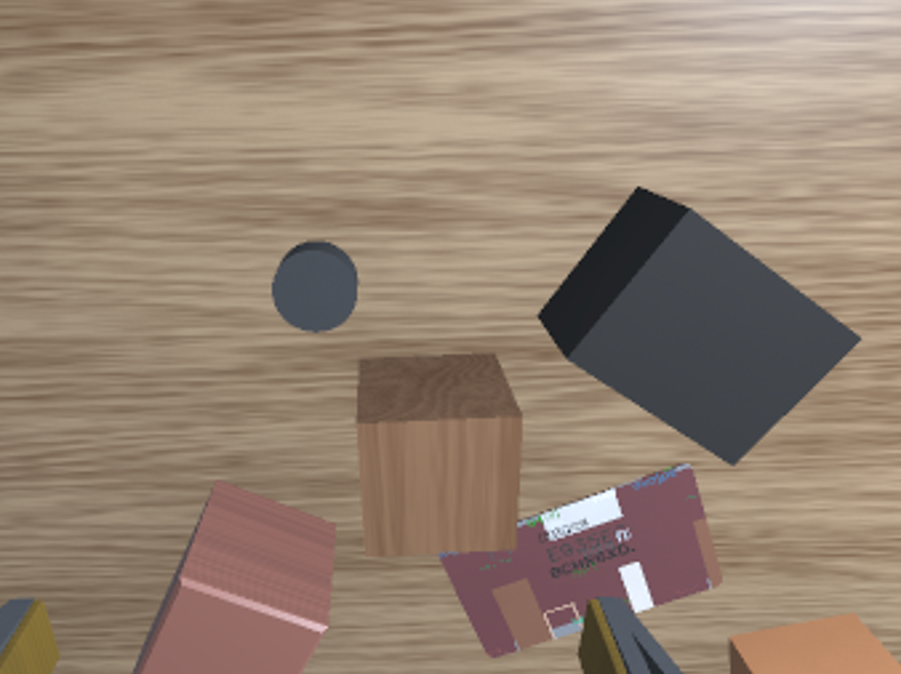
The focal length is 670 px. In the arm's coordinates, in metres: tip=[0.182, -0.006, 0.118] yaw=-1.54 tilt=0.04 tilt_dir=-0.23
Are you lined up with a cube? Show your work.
Cube: at (438, 454)
Going straight down, the gripper lands at: (340, 394)
Gap right in the image ~ 0.025 m
Gap up in the image ~ 0.002 m
Image right, in the arm's axes = (cos(yaw), sin(yaw)) = (cos(-1.54), sin(-1.54)) = (0.031, -1.000)
Image up, in the arm's axes = (-sin(yaw), cos(yaw)) = (1.000, 0.031)
Move = gap right * image right + gap up * image up = 0.025 * (0.031, -1.000) + 0.002 * (1.000, 0.031) = (0.003, -0.025) m
New position = tip + move = (0.182, -0.006) + (0.003, -0.025) = (0.185, -0.031) m
Length of the move = sqrt(0.003**2 + (-0.025)**2) = 0.025 m
Lined up (within 0.02 m)? 0.025 >= 0.02, so no
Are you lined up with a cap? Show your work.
Cap: at (315, 286)
Going straight down, the gripper lands at: (340, 394)
Gap right in the image ~ -0.006 m
Gap up in the image ~ 0.036 m
Image right, in the arm's axes = (cos(yaw), sin(yaw)) = (cos(-1.54), sin(-1.54)) = (0.031, -1.000)
Image up, in the arm's axes = (-sin(yaw), cos(yaw)) = (1.000, 0.031)
Move = gap right * image right + gap up * image up = -0.006 * (0.031, -1.000) + 0.036 * (1.000, 0.031) = (0.036, 0.007) m
New position = tip + move = (0.182, -0.006) + (0.036, 0.007) = (0.218, 0.001) m
Length of the move = sqrt(0.036**2 + 0.007**2) = 0.037 m
Lined up (within 0.02 m)? 0.037 >= 0.02, so no
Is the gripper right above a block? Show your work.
Block: at (227, 638)
Going straight down, the gripper lands at: (340, 394)
Gap right in the image ~ -0.029 m
Gap up in the image ~ -0.049 m
Image right, in the arm's axes = (cos(yaw), sin(yaw)) = (cos(-1.54), sin(-1.54)) = (0.031, -1.000)
Image up, in the arm's axes = (-sin(yaw), cos(yaw)) = (1.000, 0.031)
Move = gap right * image right + gap up * image up = -0.029 * (0.031, -1.000) + (-0.049) * (1.000, 0.031) = (-0.050, 0.027) m
New position = tip + move = (0.182, -0.006) + (-0.050, 0.027) = (0.132, 0.021) m
Length of the move = sqrt((-0.050)**2 + 0.027**2) = 0.057 m
Lined up (within 0.02 m)? 0.057 >= 0.02, so no
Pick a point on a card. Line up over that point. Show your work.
Card: at (590, 558)
Going straight down, the gripper lands at: (340, 394)
Gap right in the image ~ 0.082 m
Gap up in the image ~ -0.062 m
Image right, in the arm's axes = (cos(yaw), sin(yaw)) = (cos(-1.54), sin(-1.54)) = (0.031, -1.000)
Image up, in the arm's axes = (-sin(yaw), cos(yaw)) = (1.000, 0.031)
Move = gap right * image right + gap up * image up = 0.082 * (0.031, -1.000) + (-0.062) * (1.000, 0.031) = (-0.059, -0.084) m
New position = tip + move = (0.182, -0.006) + (-0.059, -0.084) = (0.123, -0.090) m
Length of the move = sqrt((-0.059)**2 + (-0.084)**2) = 0.103 m
Lined up before moving (within 0.02 m)? 0.103 >= 0.02, so no
